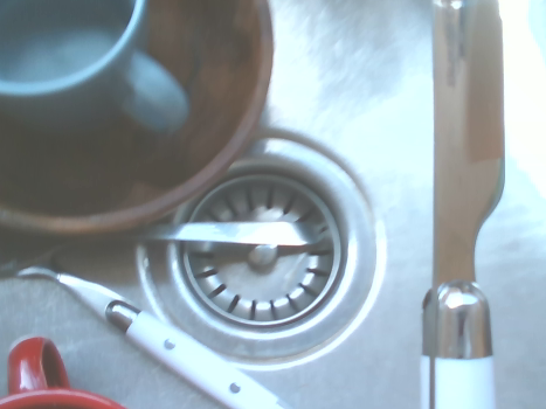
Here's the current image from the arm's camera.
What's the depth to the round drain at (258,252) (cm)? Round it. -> 35
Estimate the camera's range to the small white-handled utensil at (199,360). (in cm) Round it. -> 32
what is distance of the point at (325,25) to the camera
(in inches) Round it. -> 15
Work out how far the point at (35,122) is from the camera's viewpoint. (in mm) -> 302
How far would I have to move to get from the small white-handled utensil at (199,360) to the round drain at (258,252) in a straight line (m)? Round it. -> 0.06
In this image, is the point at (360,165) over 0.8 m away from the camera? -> No
